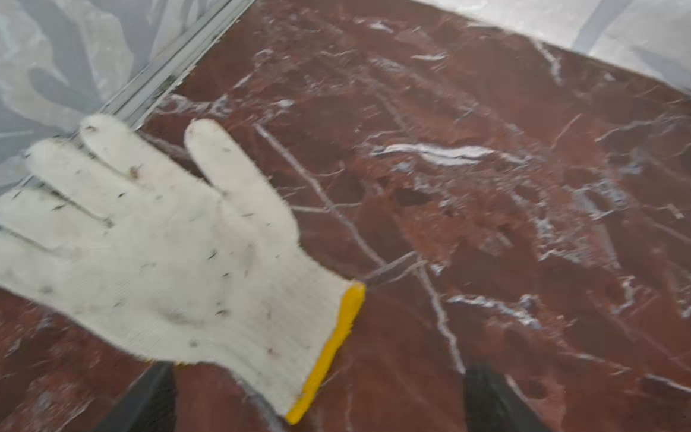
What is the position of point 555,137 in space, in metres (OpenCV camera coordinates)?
(0.174, -0.063, 0.343)

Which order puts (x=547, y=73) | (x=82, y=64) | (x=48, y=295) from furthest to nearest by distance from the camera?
(x=547, y=73) → (x=82, y=64) → (x=48, y=295)

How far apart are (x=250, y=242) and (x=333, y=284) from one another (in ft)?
0.18

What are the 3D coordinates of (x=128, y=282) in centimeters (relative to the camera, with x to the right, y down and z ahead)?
(-12.3, 3.4, 22.4)

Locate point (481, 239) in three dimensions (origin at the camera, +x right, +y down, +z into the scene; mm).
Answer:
(91, 13, 285)

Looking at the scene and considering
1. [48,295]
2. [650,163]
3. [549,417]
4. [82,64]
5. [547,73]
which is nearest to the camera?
[48,295]

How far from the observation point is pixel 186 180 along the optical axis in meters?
0.26

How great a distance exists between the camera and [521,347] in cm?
25.4

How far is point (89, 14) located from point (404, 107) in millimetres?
271

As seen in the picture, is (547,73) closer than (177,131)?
No

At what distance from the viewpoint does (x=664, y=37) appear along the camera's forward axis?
0.40m

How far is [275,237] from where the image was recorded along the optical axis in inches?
9.92

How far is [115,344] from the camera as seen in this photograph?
8.21 inches

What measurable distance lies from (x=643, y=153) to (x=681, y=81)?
154 mm

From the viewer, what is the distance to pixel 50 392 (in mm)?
203

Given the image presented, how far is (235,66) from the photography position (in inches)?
13.02

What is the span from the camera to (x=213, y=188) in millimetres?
262

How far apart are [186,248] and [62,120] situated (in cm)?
18.6

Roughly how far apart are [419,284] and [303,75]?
0.19m

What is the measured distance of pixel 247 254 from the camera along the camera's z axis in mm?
242

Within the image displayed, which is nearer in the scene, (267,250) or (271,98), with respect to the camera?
(267,250)

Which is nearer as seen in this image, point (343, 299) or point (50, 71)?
point (343, 299)

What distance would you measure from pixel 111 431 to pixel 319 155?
23.8cm
